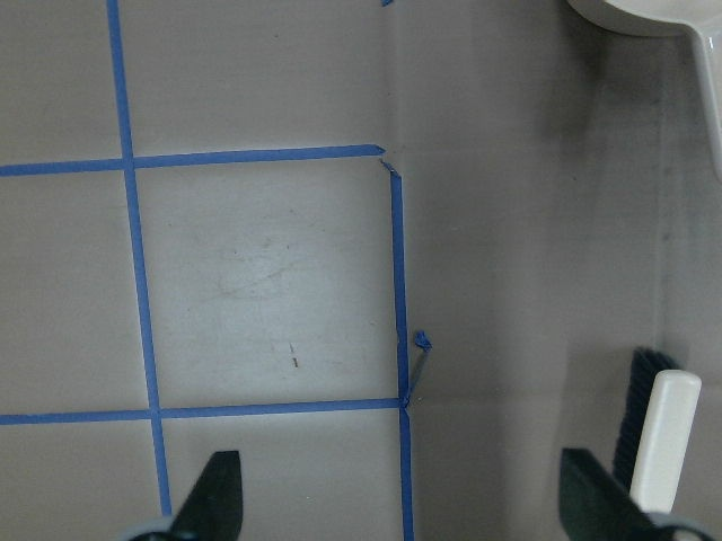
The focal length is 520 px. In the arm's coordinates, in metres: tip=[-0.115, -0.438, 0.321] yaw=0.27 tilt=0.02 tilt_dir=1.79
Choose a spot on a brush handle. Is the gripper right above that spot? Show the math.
Brush handle: at (675, 391)
Going straight down, the gripper lands at: (379, 300)
Offset right in the image ≈ 0.248 m
Offset up in the image ≈ -0.075 m
Image right, in the arm's axes = (cos(yaw), sin(yaw)) = (cos(0.27), sin(0.27)) = (0.964, 0.267)
Image up, in the arm's axes = (-sin(yaw), cos(yaw)) = (-0.267, 0.964)
Move = offset right × image right + offset up × image up = 0.248 × (0.964, 0.267) + (-0.075) × (-0.267, 0.964) = (0.259, -0.006) m
Goal = tip + move = (-0.115, -0.438) + (0.259, -0.006) = (0.144, -0.444) m
Length of the move = √(0.259² + (-0.006)²) = 0.259 m
Lined up (within 0.02 m)? 0.259 ≥ 0.02, so no
